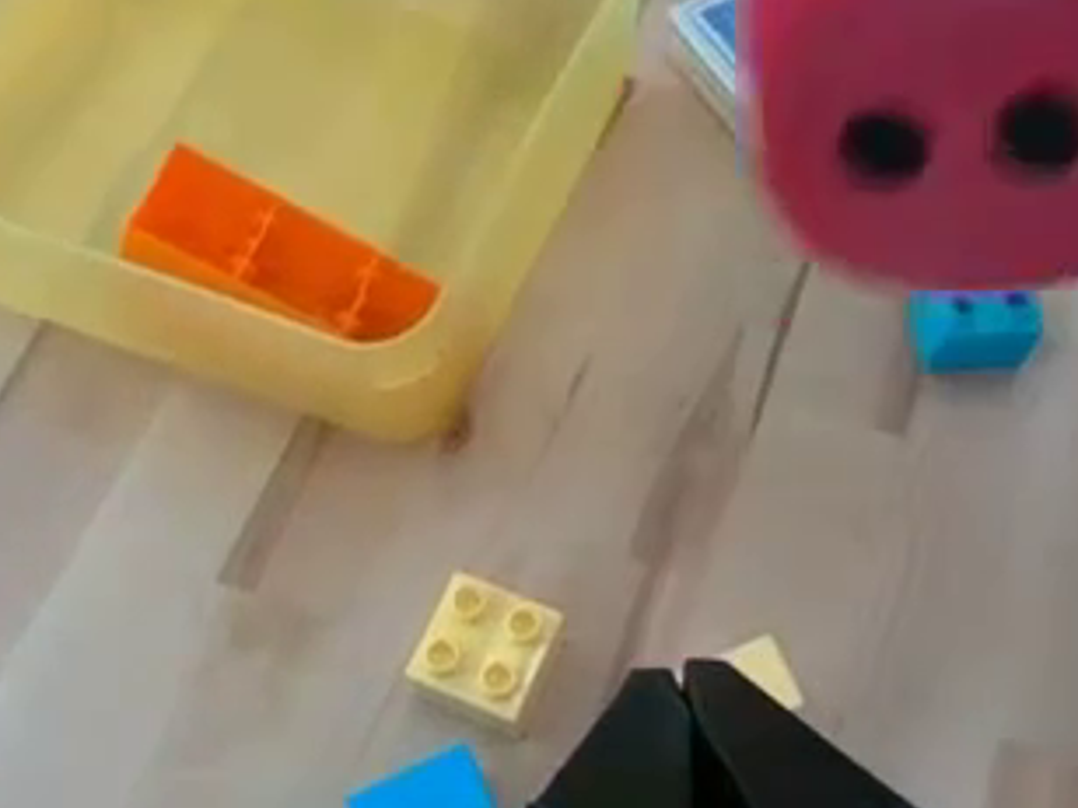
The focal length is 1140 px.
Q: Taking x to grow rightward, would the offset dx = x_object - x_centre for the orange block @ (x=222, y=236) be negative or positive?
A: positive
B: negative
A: B
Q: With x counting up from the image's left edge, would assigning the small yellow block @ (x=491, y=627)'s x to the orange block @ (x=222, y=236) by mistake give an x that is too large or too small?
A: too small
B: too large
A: B
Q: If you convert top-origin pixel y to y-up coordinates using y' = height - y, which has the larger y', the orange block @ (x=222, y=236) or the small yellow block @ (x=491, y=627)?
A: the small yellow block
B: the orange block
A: B
